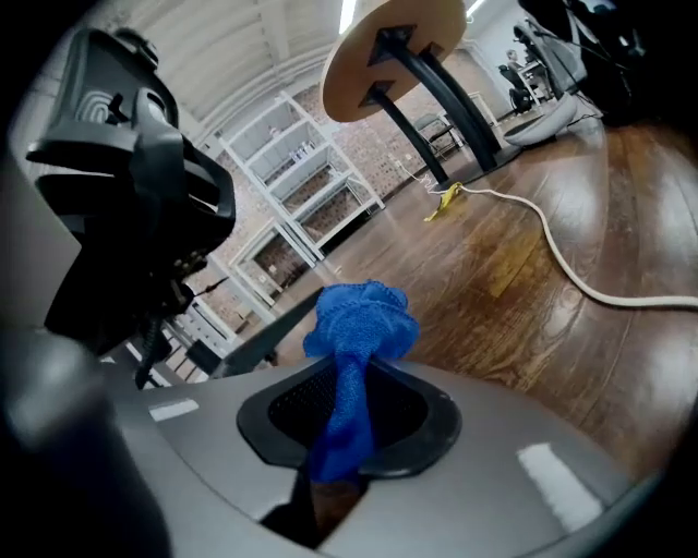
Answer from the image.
Query: what is distance of pixel column 440, row 223 to the camera
Result: 19.1 inches
Query: Locate the blue cloth with one point.
Result: column 361, row 320
Query: How far off is pixel column 432, row 373 from whoever took this picture?
Result: 2.8 inches
